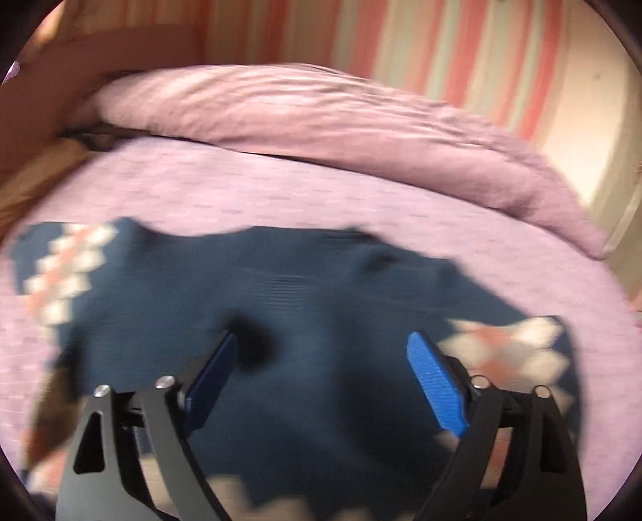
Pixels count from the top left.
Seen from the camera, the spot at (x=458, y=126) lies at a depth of 499 millimetres.
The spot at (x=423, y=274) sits 257 millimetres from the camera.
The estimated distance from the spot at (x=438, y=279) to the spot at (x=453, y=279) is 24 millimetres.
